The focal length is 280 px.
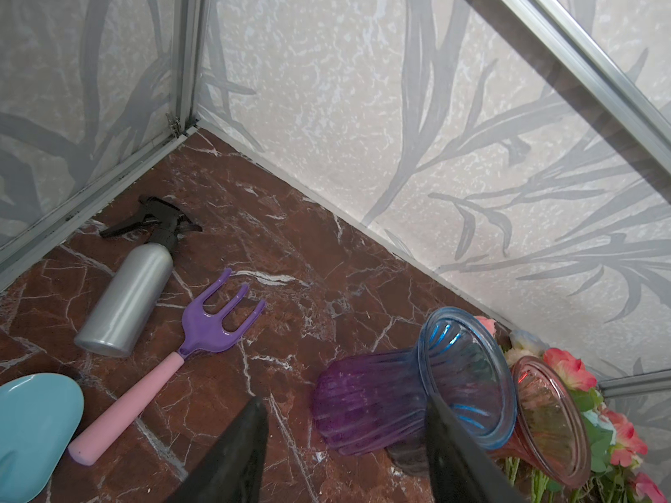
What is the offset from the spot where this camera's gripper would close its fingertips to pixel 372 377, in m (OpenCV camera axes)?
(0.033, 0.066, 0.180)

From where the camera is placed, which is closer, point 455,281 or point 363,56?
point 363,56

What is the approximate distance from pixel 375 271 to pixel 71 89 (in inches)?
18.72

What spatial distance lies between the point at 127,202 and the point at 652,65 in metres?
0.674

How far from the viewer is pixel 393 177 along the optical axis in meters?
0.517

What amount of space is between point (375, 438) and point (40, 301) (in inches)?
14.27

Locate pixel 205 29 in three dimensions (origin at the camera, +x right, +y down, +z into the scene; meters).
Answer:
(-0.192, -0.308, 0.422)

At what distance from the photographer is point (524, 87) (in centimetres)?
37.2

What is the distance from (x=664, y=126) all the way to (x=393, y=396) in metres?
0.446

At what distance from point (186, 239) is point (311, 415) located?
276 millimetres

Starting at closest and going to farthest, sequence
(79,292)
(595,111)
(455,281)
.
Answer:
1. (79,292)
2. (595,111)
3. (455,281)

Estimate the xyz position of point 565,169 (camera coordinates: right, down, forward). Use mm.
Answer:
(361, -121, 428)

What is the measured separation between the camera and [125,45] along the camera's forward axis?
14.01 inches

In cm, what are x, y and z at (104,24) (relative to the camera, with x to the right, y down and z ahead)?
(-25.4, -23.5, 31.8)

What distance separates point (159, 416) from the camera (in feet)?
0.970

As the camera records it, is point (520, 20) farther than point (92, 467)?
Yes

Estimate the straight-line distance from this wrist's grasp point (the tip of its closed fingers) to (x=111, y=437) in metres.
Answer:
0.284

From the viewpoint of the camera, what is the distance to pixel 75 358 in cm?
28.7

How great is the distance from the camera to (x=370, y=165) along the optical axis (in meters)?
0.514

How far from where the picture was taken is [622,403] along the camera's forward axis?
2.390ft

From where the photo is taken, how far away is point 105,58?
13.46 inches

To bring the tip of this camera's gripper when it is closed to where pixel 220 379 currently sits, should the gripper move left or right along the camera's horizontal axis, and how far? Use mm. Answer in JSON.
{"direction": "left", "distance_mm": 138}

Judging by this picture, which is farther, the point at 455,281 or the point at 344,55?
the point at 455,281

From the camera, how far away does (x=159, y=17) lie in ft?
1.236

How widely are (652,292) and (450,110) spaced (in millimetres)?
546

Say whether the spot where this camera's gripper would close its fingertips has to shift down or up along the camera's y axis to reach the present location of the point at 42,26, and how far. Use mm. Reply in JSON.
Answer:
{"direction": "up", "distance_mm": 243}

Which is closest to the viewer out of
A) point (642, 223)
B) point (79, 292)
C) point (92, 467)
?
point (92, 467)
